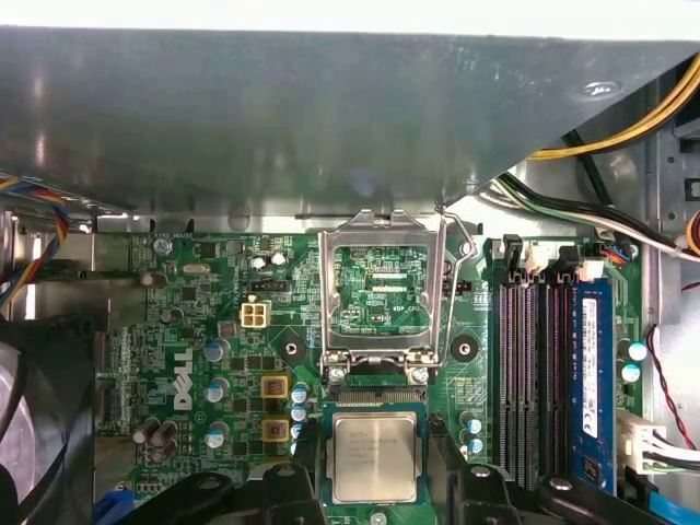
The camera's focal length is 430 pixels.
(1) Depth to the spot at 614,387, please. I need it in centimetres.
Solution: 15.7 cm.
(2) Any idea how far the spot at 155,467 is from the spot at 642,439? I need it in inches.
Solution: 7.8 in.
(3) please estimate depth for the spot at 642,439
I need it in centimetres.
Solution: 16.7 cm.
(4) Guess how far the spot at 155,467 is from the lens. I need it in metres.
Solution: 0.184 m.
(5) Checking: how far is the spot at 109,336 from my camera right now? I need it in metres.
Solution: 0.184 m.
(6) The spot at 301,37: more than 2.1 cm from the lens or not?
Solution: Yep.
